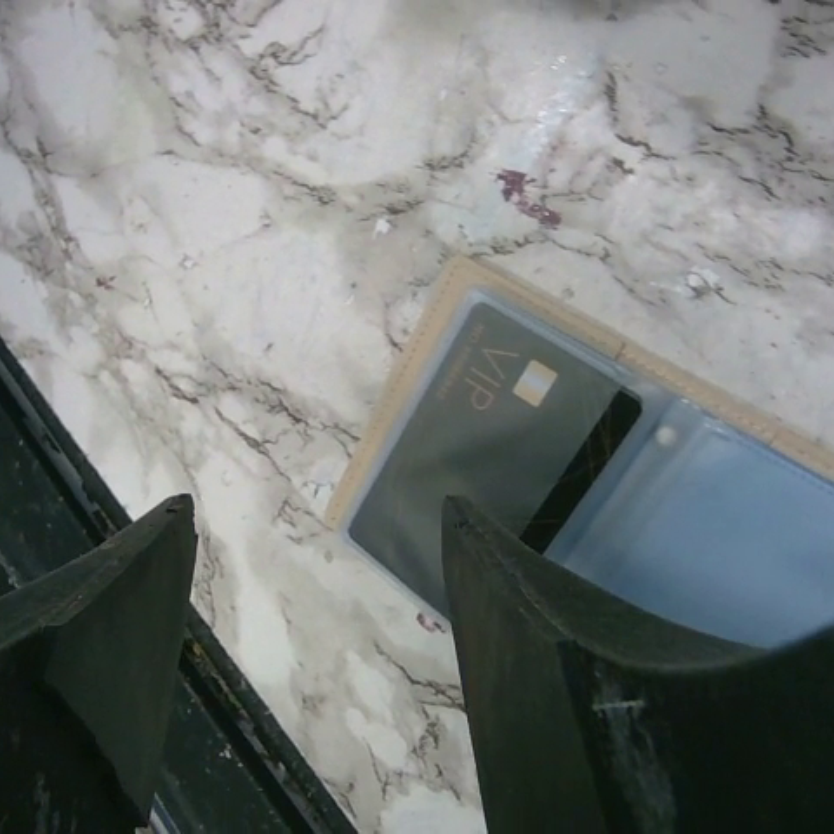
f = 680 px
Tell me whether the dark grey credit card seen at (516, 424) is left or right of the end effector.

Right.

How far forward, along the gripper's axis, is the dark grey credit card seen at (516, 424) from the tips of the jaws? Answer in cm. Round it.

Around 4 centimeters.

